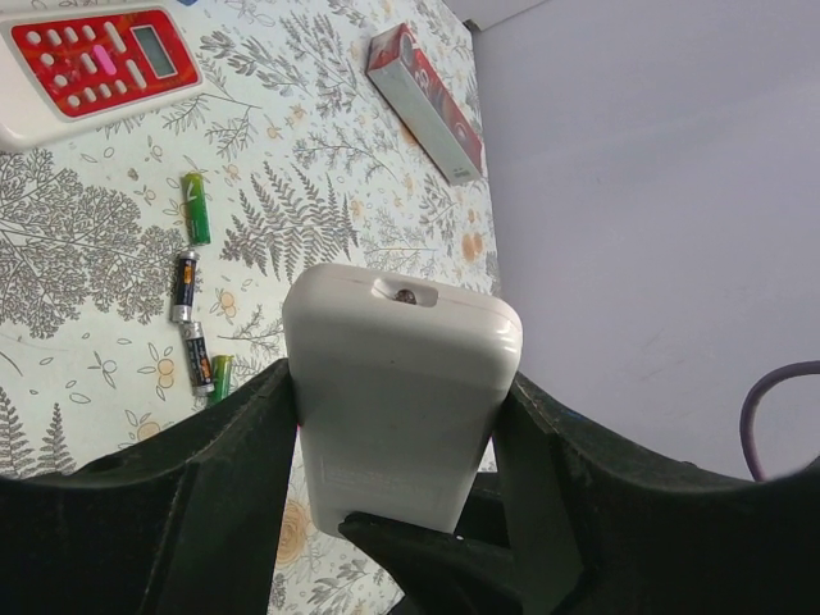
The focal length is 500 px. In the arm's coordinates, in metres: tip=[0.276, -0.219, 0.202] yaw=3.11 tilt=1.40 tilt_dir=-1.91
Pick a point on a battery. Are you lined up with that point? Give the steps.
Battery: pixel (192, 329)
Going straight down, the gripper lands at: (65, 411)
Error right in the picture ≈ 0.054 m
Error up in the picture ≈ 0.054 m
Picture right, in the arm's axes = (cos(yaw), sin(yaw)) = (cos(3.11), sin(3.11)) = (-1.000, 0.032)
Picture up, in the arm's axes = (-sin(yaw), cos(yaw)) = (-0.032, -1.000)
Move = error right × picture right + error up × picture up = 0.054 × (-1.000, 0.032) + 0.054 × (-0.032, -1.000) = (-0.056, -0.052) m
Target = tip + move = (0.276, -0.219) + (-0.056, -0.052) = (0.220, -0.271) m
Length of the move = √((-0.056)² + (-0.052)²) = 0.076 m
Lined up (within 0.02 m)? 0.076 ≥ 0.02, so no
